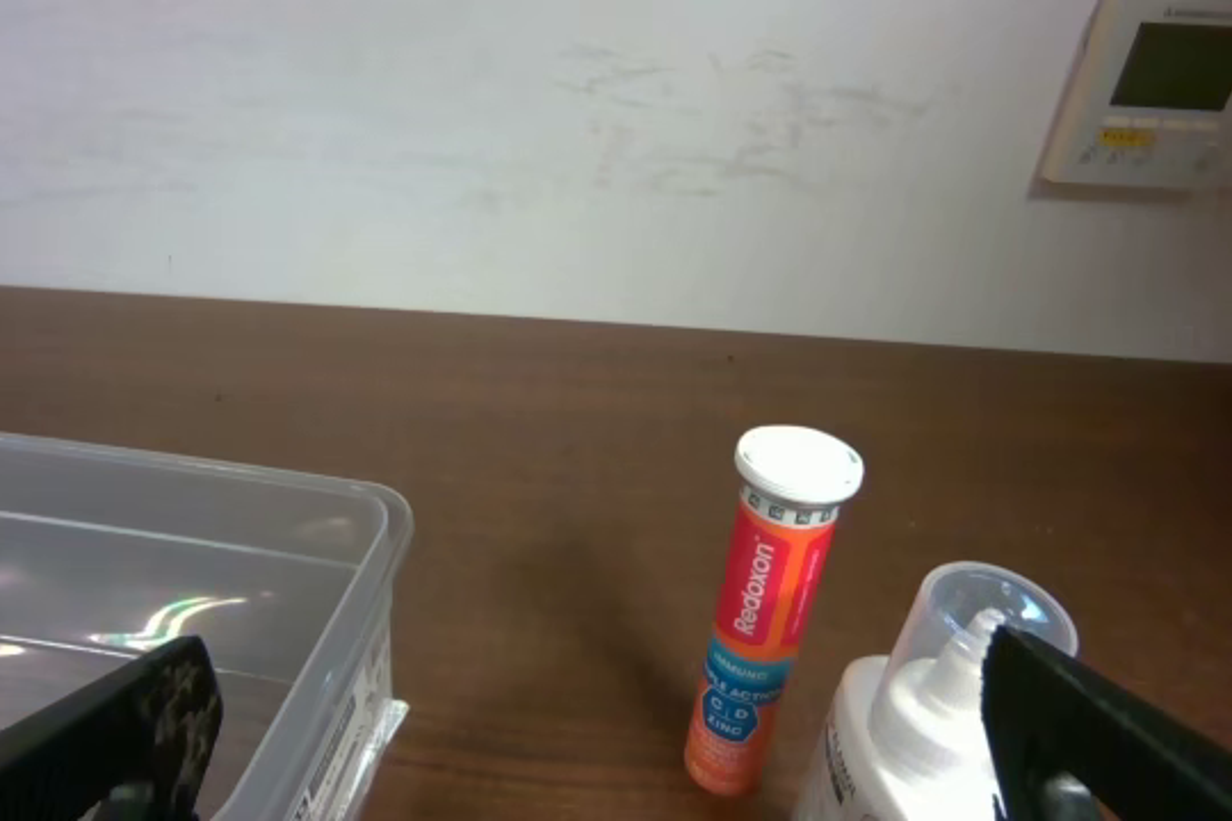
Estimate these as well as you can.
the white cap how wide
Around 3.5 cm

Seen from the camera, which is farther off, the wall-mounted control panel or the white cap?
The wall-mounted control panel

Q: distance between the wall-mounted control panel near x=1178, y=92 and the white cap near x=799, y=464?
Around 52.3 cm

